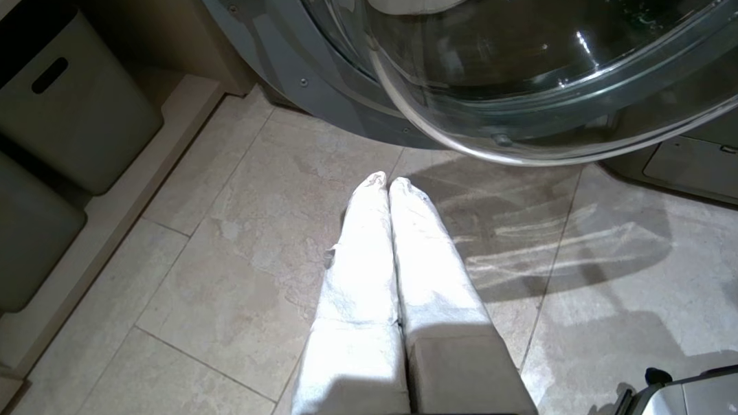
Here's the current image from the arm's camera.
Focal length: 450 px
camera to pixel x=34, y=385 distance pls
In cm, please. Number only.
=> 82.9
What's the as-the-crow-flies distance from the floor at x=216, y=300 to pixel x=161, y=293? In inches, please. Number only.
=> 5.0
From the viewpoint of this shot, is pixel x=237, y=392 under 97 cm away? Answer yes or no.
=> yes
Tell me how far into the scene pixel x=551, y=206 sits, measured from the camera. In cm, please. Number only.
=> 82.5
